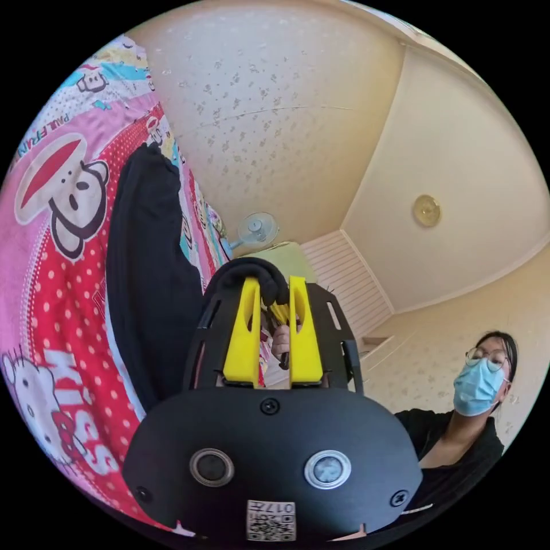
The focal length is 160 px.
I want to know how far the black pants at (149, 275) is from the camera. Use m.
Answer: 0.24 m
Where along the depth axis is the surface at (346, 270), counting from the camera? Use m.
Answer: 2.83 m
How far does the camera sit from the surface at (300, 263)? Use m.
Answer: 2.63 m
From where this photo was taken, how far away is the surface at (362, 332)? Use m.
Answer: 2.53 m
